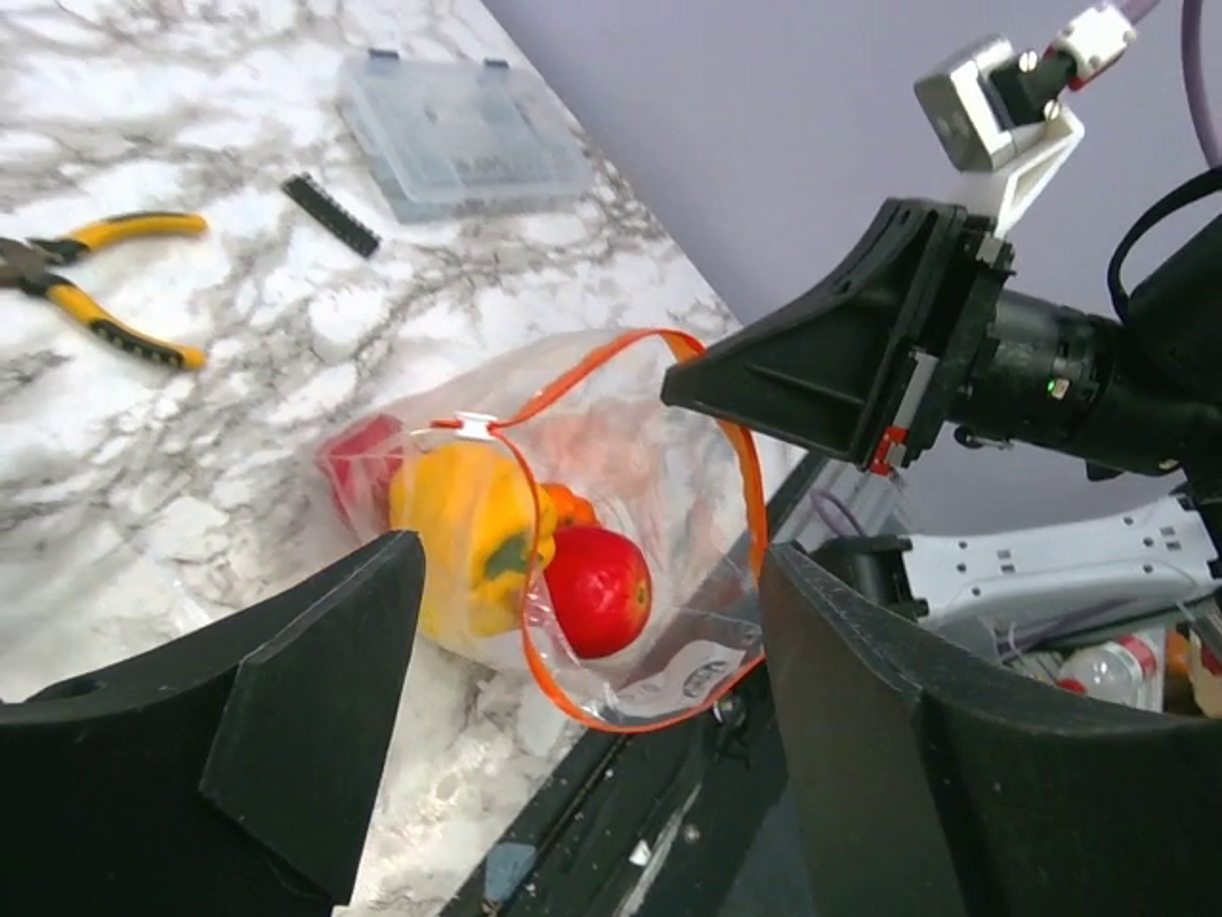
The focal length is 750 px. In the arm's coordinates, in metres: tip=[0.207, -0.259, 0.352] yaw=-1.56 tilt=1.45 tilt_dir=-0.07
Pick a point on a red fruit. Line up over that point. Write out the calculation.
Red fruit: at (600, 587)
Where the gripper would land: (260, 785)
Error right in the picture ≈ 0.126 m
Error up in the picture ≈ 0.094 m
Picture right, in the arm's axes = (cos(yaw), sin(yaw)) = (cos(-1.56), sin(-1.56)) = (0.011, -1.000)
Picture up, in the arm's axes = (-sin(yaw), cos(yaw)) = (1.000, 0.011)
Move = error right × picture right + error up × picture up = 0.126 × (0.011, -1.000) + 0.094 × (1.000, 0.011) = (0.095, -0.125) m
New position = tip + move = (0.207, -0.259) + (0.095, -0.125) = (0.302, -0.384) m
Length of the move = √(0.095² + (-0.125)²) = 0.157 m
Lined up to begin with (within 0.02 m)? 0.157 ≥ 0.02, so no
